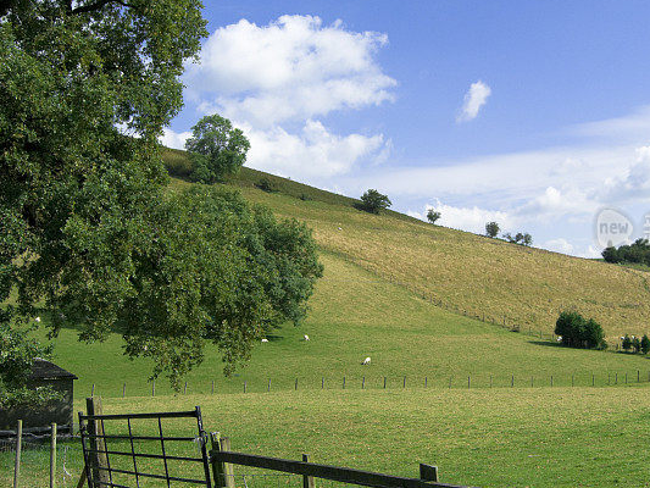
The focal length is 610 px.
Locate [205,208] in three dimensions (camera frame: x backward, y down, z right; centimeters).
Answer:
(-2221, -129, -419)

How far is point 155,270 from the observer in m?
18.9

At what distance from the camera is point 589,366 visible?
199 feet

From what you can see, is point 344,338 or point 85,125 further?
point 344,338

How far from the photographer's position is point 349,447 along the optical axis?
2339 centimetres

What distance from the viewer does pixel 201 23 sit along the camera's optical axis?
69.0ft

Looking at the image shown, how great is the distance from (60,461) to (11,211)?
9.90 metres

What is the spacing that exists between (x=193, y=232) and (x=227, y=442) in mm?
10555

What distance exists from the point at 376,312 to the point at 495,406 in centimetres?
4326

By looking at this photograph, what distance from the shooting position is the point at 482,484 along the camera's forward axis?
1544cm

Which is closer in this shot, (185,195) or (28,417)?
(185,195)

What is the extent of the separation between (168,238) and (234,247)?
161 inches

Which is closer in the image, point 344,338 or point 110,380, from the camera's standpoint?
point 110,380

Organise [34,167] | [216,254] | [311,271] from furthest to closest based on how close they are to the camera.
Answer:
[311,271], [216,254], [34,167]

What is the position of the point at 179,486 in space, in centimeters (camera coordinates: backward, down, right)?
(-1782, 678, -402)

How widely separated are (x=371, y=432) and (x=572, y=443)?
8425 mm

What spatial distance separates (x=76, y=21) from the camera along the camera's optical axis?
1901 centimetres

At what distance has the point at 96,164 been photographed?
60.5 ft

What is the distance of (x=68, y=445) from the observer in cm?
2604

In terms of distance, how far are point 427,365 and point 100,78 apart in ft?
149

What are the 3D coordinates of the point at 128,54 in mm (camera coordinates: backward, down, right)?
(-20628, -6234, -6395)

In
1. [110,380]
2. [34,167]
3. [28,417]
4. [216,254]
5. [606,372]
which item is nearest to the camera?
[34,167]

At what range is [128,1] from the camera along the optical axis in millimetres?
19784
